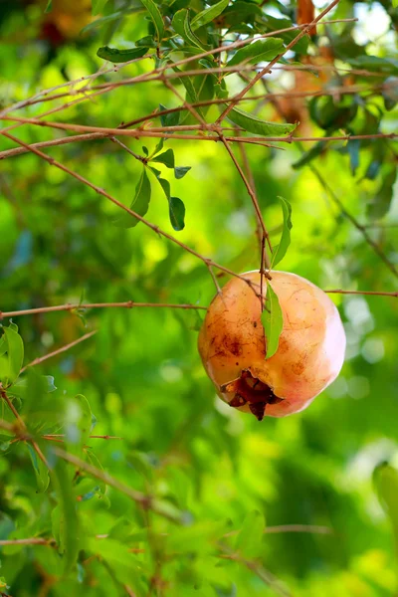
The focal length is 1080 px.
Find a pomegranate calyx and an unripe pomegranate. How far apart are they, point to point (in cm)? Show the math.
Pomegranate calyx: pixel (251, 393), depth ≈ 59.2 cm
Unripe pomegranate: pixel (291, 357), depth ≈ 58.4 cm
Gap across the image ≈ 2.9 cm
Depth gap = 59.2 − 58.4 = 0.8 cm
Distance = √(gap across the image² + depth gap²) = √(2.9² + 0.8²) = 3.0 cm
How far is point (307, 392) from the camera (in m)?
0.597
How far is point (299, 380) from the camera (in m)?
0.589
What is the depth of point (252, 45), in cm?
59.9
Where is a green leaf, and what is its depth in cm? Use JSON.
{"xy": [65, 515], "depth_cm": 50.0}
